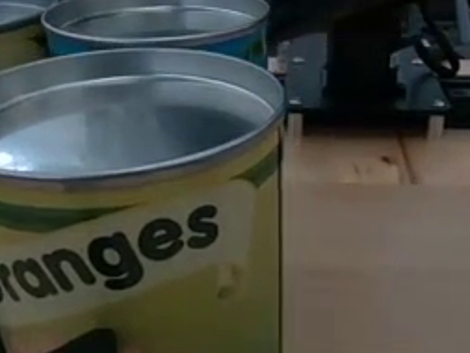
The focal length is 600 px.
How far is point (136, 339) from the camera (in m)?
0.12
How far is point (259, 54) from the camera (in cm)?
19.2
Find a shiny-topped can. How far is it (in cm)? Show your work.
Pixel: (197, 17)
Opposite edges: (45, 16), (264, 29)
Apparent span = √((264 - 45)² + (29 - 16)²) = 219 px
Actual span ≈ 6.7 cm
Distance = focal length × actual span / apparent span = 600 × 6.7 / 219 = 18.4 cm
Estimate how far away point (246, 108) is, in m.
0.13
